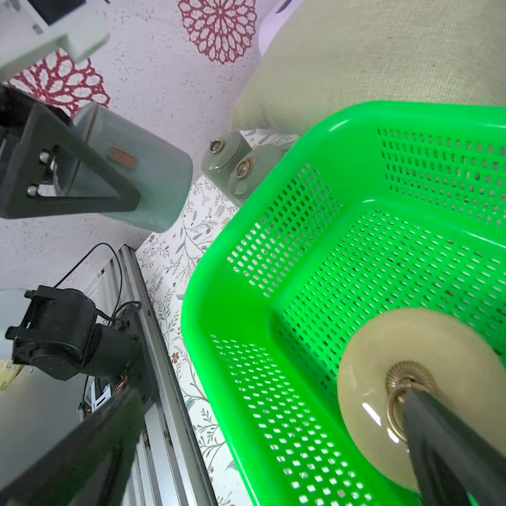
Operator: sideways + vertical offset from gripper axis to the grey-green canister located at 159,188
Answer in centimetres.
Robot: Move 8.8 centimetres left and 2.9 centimetres up.
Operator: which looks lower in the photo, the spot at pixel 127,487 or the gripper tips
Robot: The spot at pixel 127,487 is lower in the photo.
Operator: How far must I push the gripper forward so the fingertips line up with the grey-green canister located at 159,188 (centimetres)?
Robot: 15.0 centimetres from the fingertips.
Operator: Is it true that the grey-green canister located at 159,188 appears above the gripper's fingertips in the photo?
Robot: Yes.
